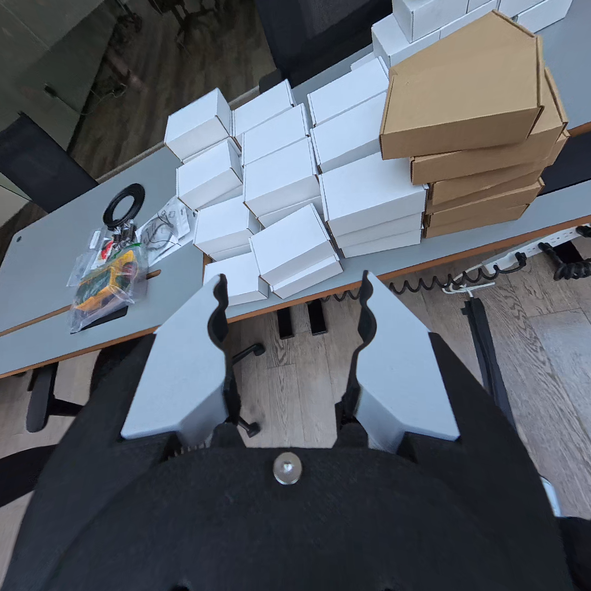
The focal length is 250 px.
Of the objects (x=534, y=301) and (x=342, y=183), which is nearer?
(x=342, y=183)

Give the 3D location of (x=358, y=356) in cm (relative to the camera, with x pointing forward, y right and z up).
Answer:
(8.1, 2.1, -2.0)

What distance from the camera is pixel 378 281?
11.9 centimetres

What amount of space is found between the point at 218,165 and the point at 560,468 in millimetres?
1381

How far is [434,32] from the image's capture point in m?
0.527

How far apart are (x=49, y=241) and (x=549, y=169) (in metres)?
1.665

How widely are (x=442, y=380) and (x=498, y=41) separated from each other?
0.515 m

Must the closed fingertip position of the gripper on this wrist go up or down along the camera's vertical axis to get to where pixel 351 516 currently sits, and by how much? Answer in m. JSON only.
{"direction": "down", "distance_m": 0.053}

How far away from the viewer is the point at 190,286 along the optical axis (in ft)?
2.156

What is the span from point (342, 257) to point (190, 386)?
517 mm

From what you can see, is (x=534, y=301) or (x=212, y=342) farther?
(x=534, y=301)

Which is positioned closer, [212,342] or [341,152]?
[212,342]

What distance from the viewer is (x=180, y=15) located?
128.87 inches

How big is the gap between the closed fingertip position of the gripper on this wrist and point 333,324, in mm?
1145

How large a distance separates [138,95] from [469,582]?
4963mm

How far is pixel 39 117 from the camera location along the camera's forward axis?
3388 millimetres

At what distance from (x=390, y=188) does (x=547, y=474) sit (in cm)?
110.9

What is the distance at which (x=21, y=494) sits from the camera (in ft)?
1.762

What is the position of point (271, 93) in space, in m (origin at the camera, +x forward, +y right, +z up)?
(0.595, -0.057, 0.486)

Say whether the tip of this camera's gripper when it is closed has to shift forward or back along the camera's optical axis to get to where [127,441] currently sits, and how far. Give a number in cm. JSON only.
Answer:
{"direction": "back", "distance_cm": 9.4}

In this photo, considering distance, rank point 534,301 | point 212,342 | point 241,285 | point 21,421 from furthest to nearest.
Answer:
point 21,421
point 534,301
point 241,285
point 212,342

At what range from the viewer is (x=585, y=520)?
34.9cm

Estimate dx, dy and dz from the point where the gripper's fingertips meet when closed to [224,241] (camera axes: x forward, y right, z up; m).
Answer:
(0.441, -0.170, 0.115)

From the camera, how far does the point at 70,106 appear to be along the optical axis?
381.5 centimetres

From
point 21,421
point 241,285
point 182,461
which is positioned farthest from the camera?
point 21,421

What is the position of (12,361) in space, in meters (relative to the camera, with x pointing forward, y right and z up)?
(0.871, -0.995, -0.231)

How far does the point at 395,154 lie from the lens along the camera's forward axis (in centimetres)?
32.9
